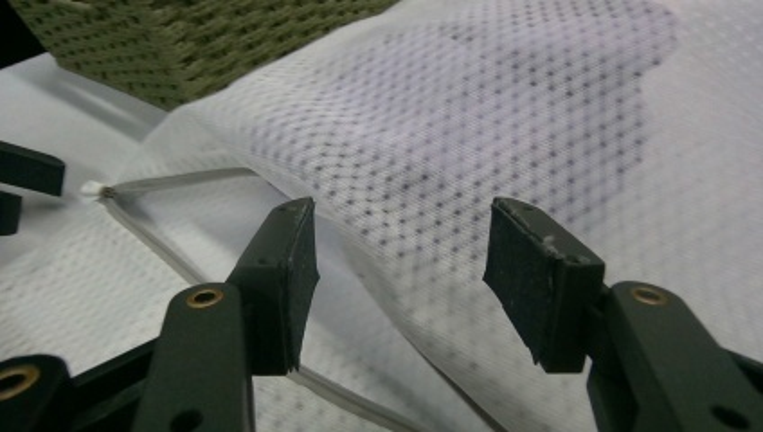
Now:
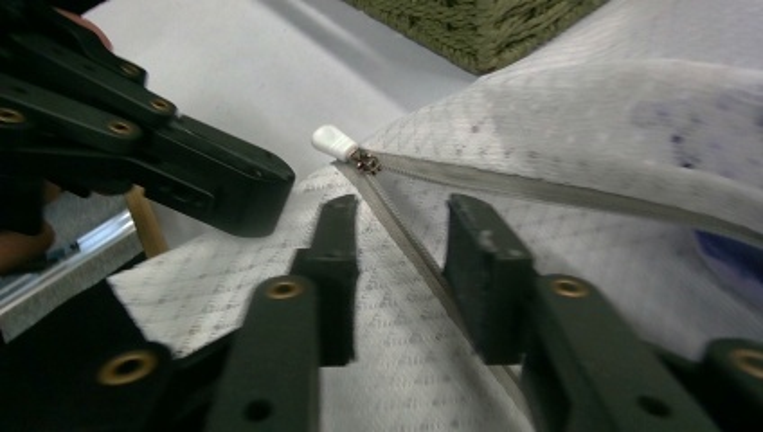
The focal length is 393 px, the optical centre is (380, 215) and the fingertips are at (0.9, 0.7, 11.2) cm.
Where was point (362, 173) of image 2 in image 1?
[105, 200]
